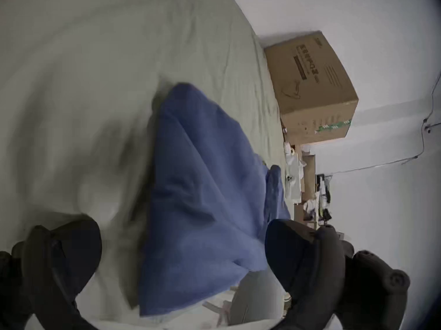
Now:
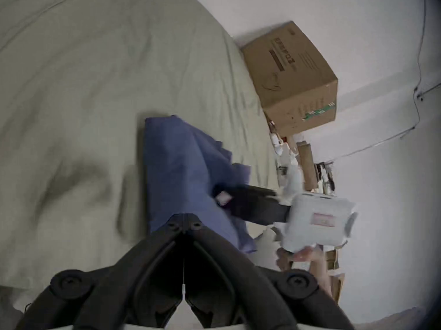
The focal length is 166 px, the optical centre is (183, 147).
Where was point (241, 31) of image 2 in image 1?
[268, 32]
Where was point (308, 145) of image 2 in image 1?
[313, 156]
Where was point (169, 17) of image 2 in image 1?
[209, 4]
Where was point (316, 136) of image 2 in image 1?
[321, 148]
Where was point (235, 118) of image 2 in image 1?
[262, 124]
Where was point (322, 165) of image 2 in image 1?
[321, 176]
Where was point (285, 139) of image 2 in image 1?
[294, 148]
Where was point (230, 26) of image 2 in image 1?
[258, 26]
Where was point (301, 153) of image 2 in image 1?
[305, 164]
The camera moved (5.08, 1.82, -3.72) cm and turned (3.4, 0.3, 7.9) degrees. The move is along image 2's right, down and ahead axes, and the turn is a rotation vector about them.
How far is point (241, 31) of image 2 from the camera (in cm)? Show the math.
Same point in image 1: (268, 32)
Lens distortion: too large to triangulate
Depth ≈ 95.8 cm
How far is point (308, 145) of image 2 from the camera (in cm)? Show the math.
Same point in image 1: (313, 156)
Lens distortion: too large to triangulate
Depth ≈ 145.8 cm
